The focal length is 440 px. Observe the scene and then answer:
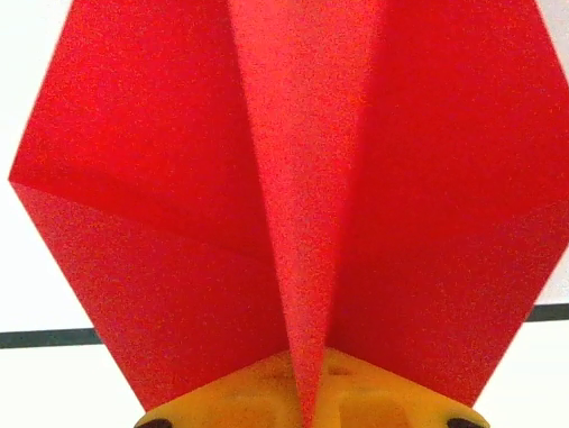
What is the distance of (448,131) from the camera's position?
63 millimetres

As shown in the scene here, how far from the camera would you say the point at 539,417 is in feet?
0.334

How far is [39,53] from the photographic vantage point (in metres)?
0.086

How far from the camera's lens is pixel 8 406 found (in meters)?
0.100

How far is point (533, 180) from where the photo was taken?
0.062m

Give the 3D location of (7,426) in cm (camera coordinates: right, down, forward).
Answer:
(-6.3, 4.8, 10.1)

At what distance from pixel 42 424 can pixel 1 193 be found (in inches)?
2.07

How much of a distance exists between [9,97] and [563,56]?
0.110 meters

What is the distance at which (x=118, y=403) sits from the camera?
0.329ft

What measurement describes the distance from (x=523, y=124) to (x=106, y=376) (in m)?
0.096

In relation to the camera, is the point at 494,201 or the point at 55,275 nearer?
the point at 494,201

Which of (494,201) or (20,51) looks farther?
(20,51)

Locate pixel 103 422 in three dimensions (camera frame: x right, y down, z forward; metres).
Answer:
(-0.041, 0.047, 0.101)

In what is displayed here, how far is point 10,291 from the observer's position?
95mm

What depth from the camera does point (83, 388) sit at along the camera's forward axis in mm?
100
